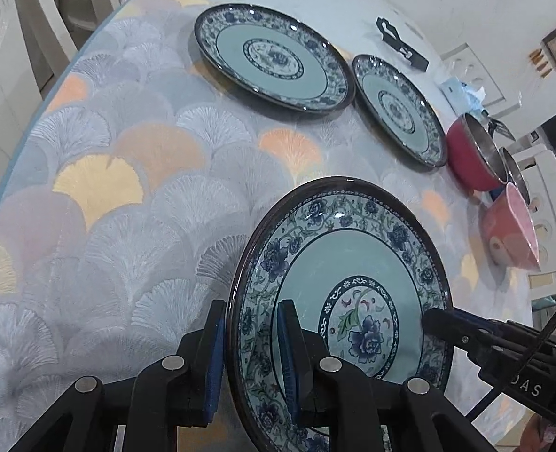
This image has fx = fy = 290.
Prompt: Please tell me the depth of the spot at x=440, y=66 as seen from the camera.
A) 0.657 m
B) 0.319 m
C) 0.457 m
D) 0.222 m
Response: A)

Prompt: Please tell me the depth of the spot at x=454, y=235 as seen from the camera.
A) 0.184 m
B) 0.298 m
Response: B)

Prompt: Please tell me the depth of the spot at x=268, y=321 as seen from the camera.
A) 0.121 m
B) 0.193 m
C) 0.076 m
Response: A)

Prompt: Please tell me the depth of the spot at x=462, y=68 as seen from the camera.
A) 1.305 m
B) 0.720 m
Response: B)

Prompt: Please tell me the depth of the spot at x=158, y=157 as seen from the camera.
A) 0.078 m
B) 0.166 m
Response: B)

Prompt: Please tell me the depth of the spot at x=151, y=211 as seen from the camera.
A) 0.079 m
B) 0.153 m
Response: B)

